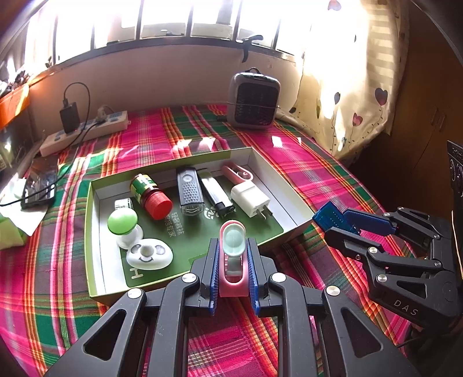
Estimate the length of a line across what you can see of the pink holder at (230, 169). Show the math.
Physical size ~ 2.7 cm
Edges: (231, 182), (240, 166)
Size in pixels = sqrt((240 - 231)**2 + (182 - 166)**2) = 18 px
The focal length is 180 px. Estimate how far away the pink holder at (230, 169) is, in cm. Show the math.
Distance = focal length * physical size / size in pixels = 180 * 2.7 / 18 = 27.0 cm
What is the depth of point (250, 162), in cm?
28.4
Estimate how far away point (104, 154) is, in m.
0.267
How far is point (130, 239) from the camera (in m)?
0.164
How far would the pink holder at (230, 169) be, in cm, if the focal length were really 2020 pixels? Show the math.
Distance = focal length * physical size / size in pixels = 2020 * 2.7 / 18 = 303.0 cm
